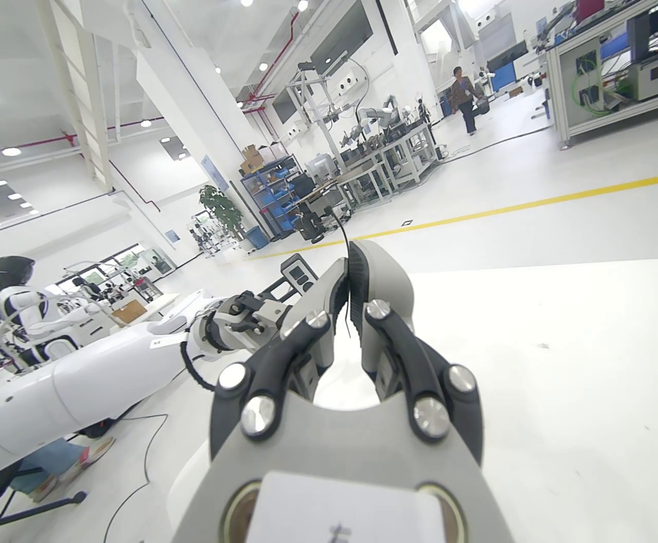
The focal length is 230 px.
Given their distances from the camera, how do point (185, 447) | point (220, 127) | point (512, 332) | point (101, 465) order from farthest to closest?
point (220, 127), point (101, 465), point (185, 447), point (512, 332)

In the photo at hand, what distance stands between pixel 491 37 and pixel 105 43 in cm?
680.0

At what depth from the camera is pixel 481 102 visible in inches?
181.38

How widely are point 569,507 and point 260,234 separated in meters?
5.439

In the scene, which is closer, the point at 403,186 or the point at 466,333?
the point at 466,333

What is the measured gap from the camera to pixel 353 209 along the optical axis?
13.955 feet

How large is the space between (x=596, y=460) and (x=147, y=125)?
7.967 metres

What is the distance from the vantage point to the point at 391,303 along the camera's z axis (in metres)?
0.096

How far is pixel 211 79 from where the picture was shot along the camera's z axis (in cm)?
437.2

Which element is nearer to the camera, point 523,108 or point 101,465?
point 101,465

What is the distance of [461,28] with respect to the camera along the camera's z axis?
440.4 cm

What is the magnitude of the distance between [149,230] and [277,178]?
381.9 centimetres

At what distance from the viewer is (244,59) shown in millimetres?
5402

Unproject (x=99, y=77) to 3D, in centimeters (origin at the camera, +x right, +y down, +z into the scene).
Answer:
(-430.2, -304.5, 393.1)

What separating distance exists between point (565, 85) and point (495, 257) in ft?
6.749

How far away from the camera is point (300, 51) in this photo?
5564mm

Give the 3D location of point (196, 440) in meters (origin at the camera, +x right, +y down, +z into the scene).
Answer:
(-0.966, 1.189, 1.458)

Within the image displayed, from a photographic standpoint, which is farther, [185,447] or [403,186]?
[403,186]

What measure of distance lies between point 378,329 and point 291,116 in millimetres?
7259

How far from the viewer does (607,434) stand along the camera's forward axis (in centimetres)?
21.9

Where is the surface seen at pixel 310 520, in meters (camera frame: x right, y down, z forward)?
(-0.007, 0.049, 0.042)

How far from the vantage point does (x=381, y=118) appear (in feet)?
11.689

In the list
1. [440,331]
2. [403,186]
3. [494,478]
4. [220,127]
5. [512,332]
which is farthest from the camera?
[220,127]
